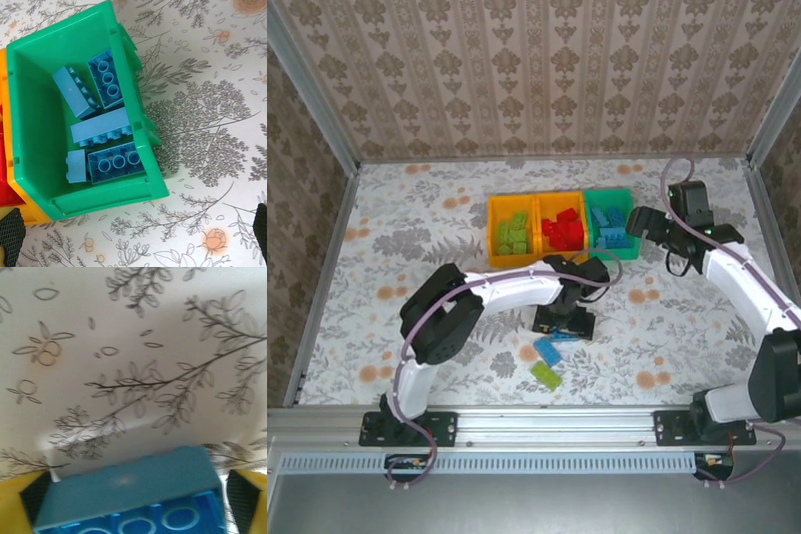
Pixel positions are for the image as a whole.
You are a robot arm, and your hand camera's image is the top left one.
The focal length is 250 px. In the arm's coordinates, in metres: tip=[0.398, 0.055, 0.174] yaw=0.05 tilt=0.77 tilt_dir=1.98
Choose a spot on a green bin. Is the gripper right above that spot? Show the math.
Green bin: pixel (58, 206)
Where the gripper would land: (191, 201)
Gap right in the picture ≈ -0.118 m
Gap up in the picture ≈ -0.003 m
Picture right, in the arm's axes = (cos(yaw), sin(yaw)) = (cos(0.05), sin(0.05)) = (0.999, 0.050)
Picture up, in the arm's axes = (-sin(yaw), cos(yaw)) = (-0.050, 0.999)
Move = gap right * picture right + gap up * picture up = -0.118 * (0.999, 0.050) + (-0.003) * (-0.050, 0.999) = (-0.118, -0.009) m
Goal = tip + move = (0.398, 0.055) + (-0.118, -0.009) = (0.280, 0.046) m
Length of the move = sqrt((-0.118)^2 + (-0.009)^2) = 0.118 m
Lined up (within 0.02 m)? 0.118 >= 0.02, so no
